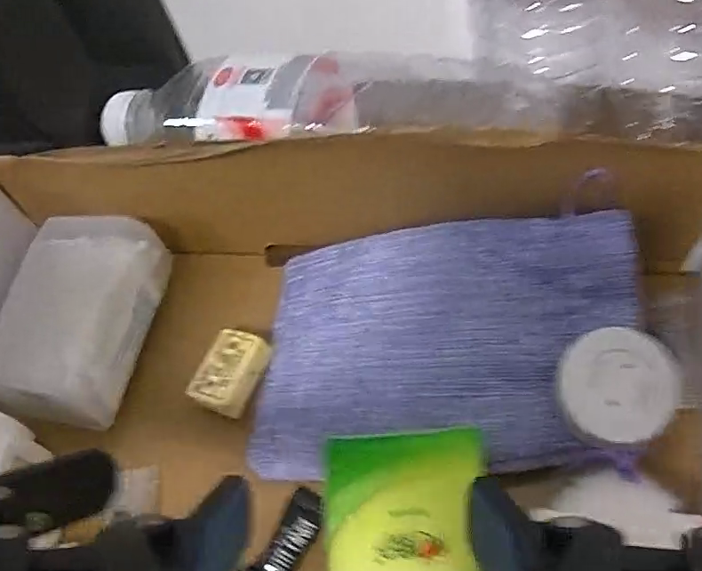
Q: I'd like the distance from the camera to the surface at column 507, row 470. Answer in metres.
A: 0.206
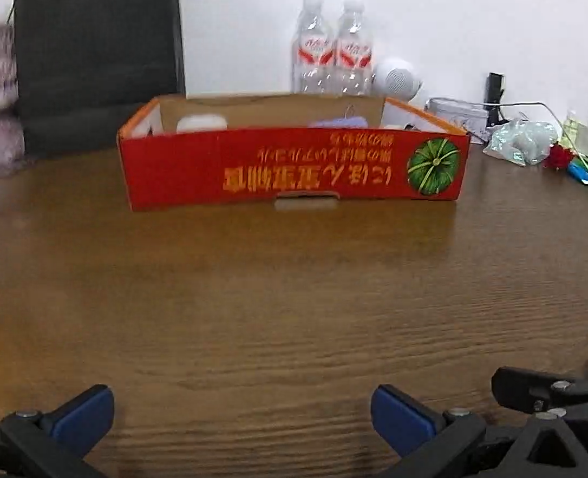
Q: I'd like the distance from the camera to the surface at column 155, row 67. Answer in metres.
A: 0.508
